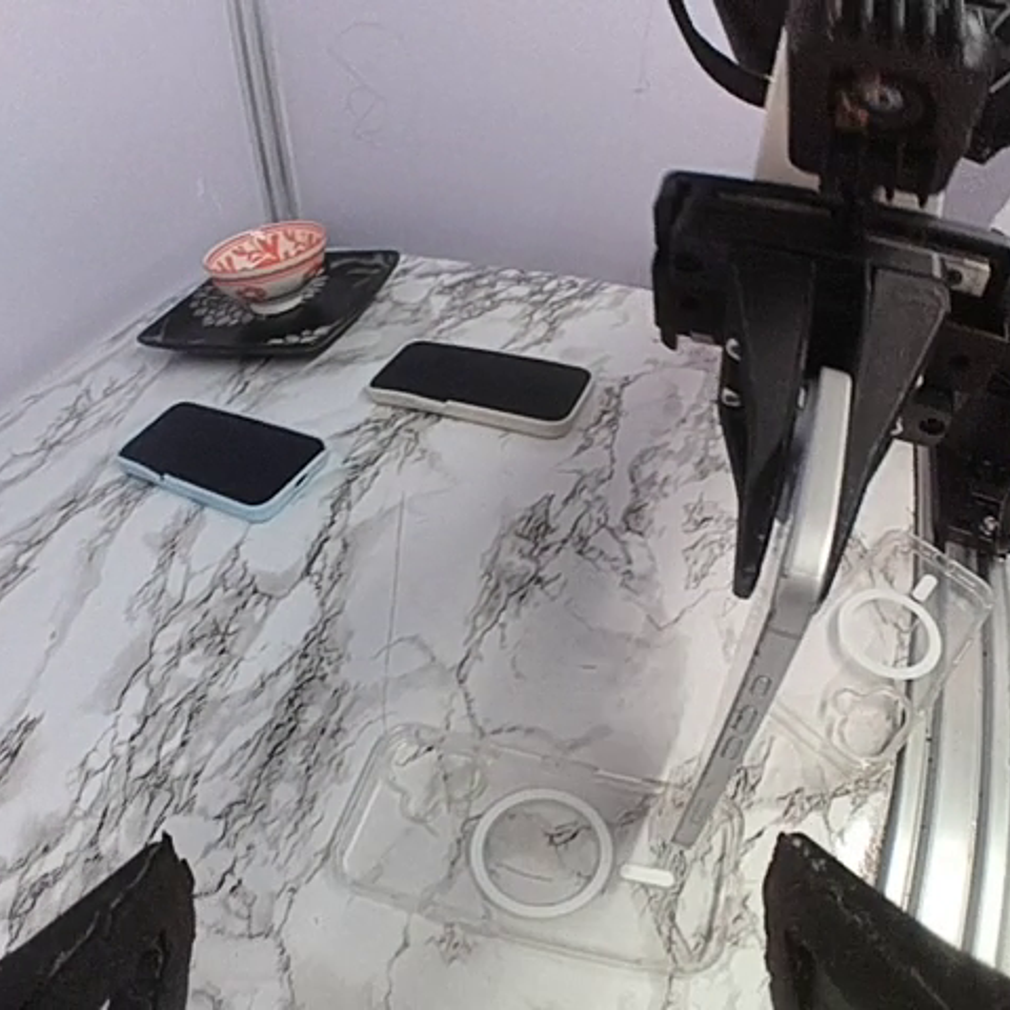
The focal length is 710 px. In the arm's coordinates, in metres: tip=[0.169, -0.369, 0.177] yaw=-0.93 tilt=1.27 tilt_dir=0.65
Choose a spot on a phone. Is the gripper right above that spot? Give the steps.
Phone: pixel (238, 463)
Where the gripper would land: below the picture
Error right in the picture ≈ -0.154 m
Error up in the picture ≈ 0.315 m
Picture right, in the arm's axes = (cos(yaw), sin(yaw)) = (cos(-0.93), sin(-0.93)) = (0.598, -0.802)
Picture up, in the arm's axes = (-sin(yaw), cos(yaw)) = (0.802, 0.598)
Move = error right × picture right + error up × picture up = -0.154 × (0.598, -0.802) + 0.315 × (0.802, 0.598) = (0.161, 0.312) m
Goal = tip + move = (0.169, -0.369) + (0.161, 0.312) = (0.330, -0.057) m
Distance to move = √(0.161² + 0.312²) = 0.351 m
Lined up (within 0.02 m)? 0.351 ≥ 0.02, so no
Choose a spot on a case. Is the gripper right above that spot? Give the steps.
Case: pixel (495, 840)
Where the gripper would land: below the picture
Error right in the picture ≈ 0.000 m
Error up in the picture ≈ 0.077 m
Picture right, in the arm's axes = (cos(yaw), sin(yaw)) = (cos(-0.93), sin(-0.93)) = (0.598, -0.802)
Picture up, in the arm's axes = (-sin(yaw), cos(yaw)) = (0.802, 0.598)
Move = error right × picture right + error up × picture up = 0.000 × (0.598, -0.802) + 0.077 × (0.802, 0.598) = (0.062, 0.046) m
Goal = tip + move = (0.169, -0.369) + (0.062, 0.046) = (0.231, -0.323) m
Distance to move = √(0.062² + 0.046²) = 0.077 m
Lined up (within 0.02 m)? 0.077 ≥ 0.02, so no
